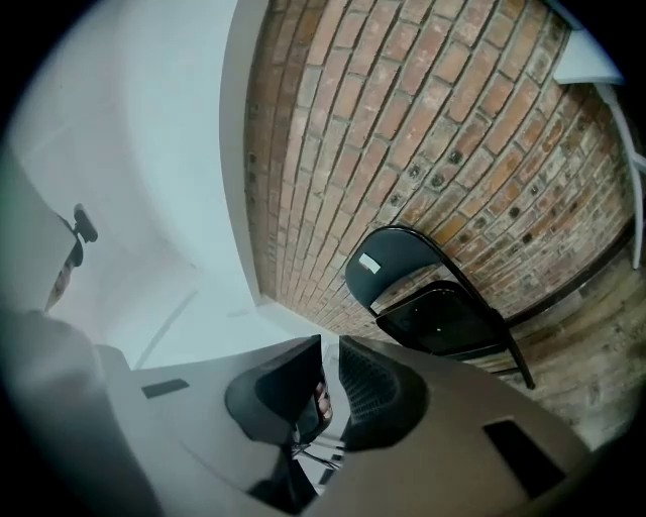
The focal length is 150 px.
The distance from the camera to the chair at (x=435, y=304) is 0.406 m.
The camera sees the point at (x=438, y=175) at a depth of 0.292 m.
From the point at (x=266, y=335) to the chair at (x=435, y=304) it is 1.323 m.
